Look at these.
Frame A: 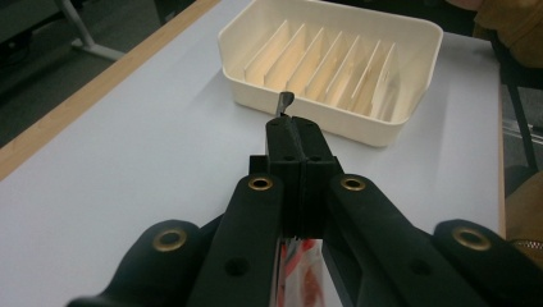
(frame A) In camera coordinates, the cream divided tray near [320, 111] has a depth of 31.2 cm.
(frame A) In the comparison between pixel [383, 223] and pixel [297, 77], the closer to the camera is pixel [383, 223].
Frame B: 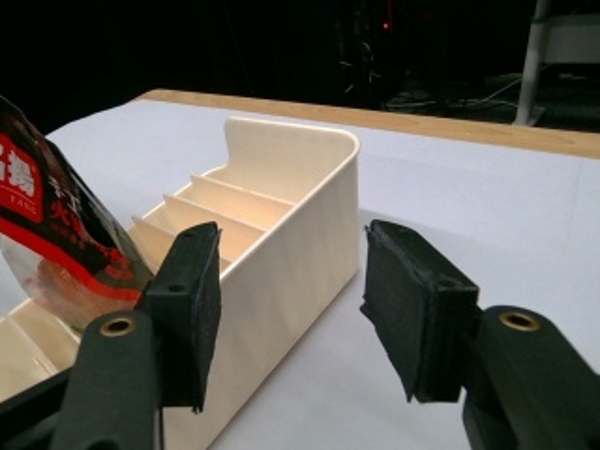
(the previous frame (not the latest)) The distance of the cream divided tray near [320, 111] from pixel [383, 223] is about 26.0 cm.
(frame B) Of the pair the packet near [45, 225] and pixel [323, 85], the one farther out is pixel [323, 85].
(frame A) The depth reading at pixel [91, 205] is 29.5 cm.
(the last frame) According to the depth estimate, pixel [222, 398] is 19.0 cm from the camera.
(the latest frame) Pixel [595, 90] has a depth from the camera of 170.5 cm.
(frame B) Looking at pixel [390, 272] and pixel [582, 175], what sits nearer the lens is pixel [390, 272].
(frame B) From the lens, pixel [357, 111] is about 51.3 cm away.
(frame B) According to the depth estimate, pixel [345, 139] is 23.7 cm from the camera.
